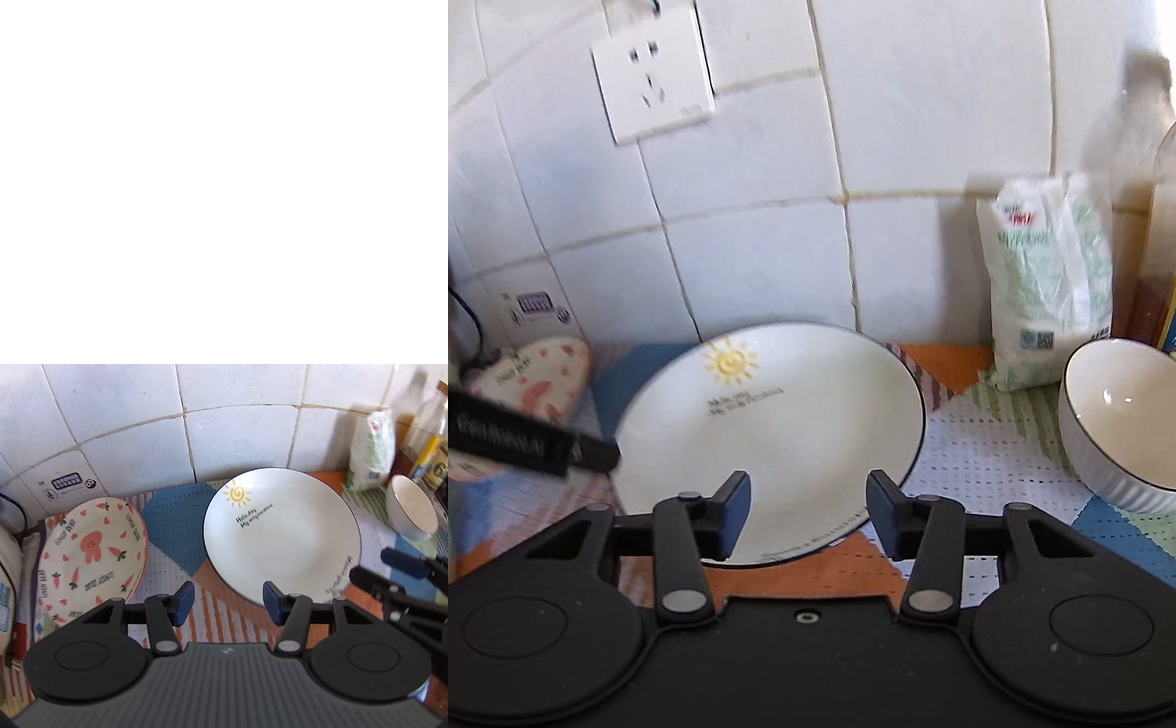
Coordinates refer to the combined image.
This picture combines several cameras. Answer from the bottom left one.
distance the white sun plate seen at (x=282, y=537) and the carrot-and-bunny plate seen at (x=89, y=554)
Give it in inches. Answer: 11.0
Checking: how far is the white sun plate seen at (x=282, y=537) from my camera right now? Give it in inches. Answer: 10.3
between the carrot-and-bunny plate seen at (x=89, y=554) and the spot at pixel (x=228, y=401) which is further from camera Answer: carrot-and-bunny plate seen at (x=89, y=554)
